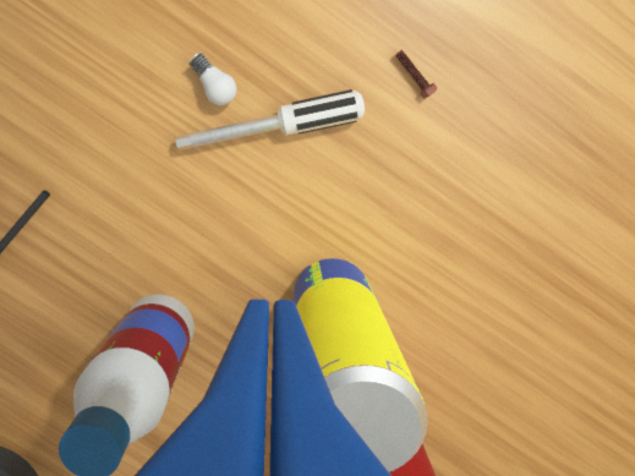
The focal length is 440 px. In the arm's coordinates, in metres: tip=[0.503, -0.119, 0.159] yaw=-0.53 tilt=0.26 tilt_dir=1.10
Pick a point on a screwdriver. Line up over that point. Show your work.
Screwdriver: at (286, 120)
Going straight down, the gripper lands at: (280, 174)
Gap right in the image ~ 0.003 m
Gap up in the image ~ 0.037 m
Image right, in the arm's axes = (cos(yaw), sin(yaw)) = (cos(-0.53), sin(-0.53)) = (0.863, -0.506)
Image up, in the arm's axes = (-sin(yaw), cos(yaw)) = (0.506, 0.863)
Move = gap right * image right + gap up * image up = 0.003 * (0.863, -0.506) + 0.037 * (0.506, 0.863) = (0.021, 0.030) m
Goal = tip + move = (0.503, -0.119) + (0.021, 0.030) = (0.524, -0.089) m
Length of the move = sqrt(0.021**2 + 0.030**2) = 0.037 m
Already lined up (within 0.02 m)? 0.037 >= 0.02, so no
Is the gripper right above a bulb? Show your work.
Bulb: at (213, 80)
Going straight down, the gripper lands at: (280, 174)
Gap right in the image ~ -0.042 m
Gap up in the image ~ 0.060 m
Image right, in the arm's axes = (cos(yaw), sin(yaw)) = (cos(-0.53), sin(-0.53)) = (0.863, -0.506)
Image up, in the arm's axes = (-sin(yaw), cos(yaw)) = (0.506, 0.863)
Move = gap right * image right + gap up * image up = -0.042 * (0.863, -0.506) + 0.060 * (0.506, 0.863) = (-0.006, 0.073) m
Goal = tip + move = (0.503, -0.119) + (-0.006, 0.073) = (0.497, -0.046) m
Length of the move = sqrt((-0.006)**2 + 0.073**2) = 0.073 m
Lined up (within 0.02 m)? 0.073 >= 0.02, so no
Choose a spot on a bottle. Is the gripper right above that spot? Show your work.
Bottle: at (126, 386)
Going straight down, the gripper lands at: (280, 174)
Gap right in the image ~ -0.077 m
Gap up in the image ~ -0.098 m
Image right, in the arm's axes = (cos(yaw), sin(yaw)) = (cos(-0.53), sin(-0.53)) = (0.863, -0.506)
Image up, in the arm's axes = (-sin(yaw), cos(yaw)) = (0.506, 0.863)
Move = gap right * image right + gap up * image up = -0.077 * (0.863, -0.506) + (-0.098) * (0.506, 0.863) = (-0.116, -0.046) m
Goal = tip + move = (0.503, -0.119) + (-0.116, -0.046) = (0.387, -0.165) m
Length of the move = sqrt((-0.116)**2 + (-0.046)**2) = 0.125 m
Lined up (within 0.02 m)? 0.125 >= 0.02, so no
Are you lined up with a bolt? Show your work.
Bolt: at (416, 75)
Going straight down, the gripper lands at: (280, 174)
Gap right in the image ~ 0.082 m
Gap up in the image ~ 0.066 m
Image right, in the arm's axes = (cos(yaw), sin(yaw)) = (cos(-0.53), sin(-0.53)) = (0.863, -0.506)
Image up, in the arm's axes = (-sin(yaw), cos(yaw)) = (0.506, 0.863)
Move = gap right * image right + gap up * image up = 0.082 * (0.863, -0.506) + 0.066 * (0.506, 0.863) = (0.104, 0.015) m
Goal = tip + move = (0.503, -0.119) + (0.104, 0.015) = (0.607, -0.104) m
Length of the move = sqrt(0.104**2 + 0.015**2) = 0.105 m
Lined up (within 0.02 m)? 0.105 >= 0.02, so no
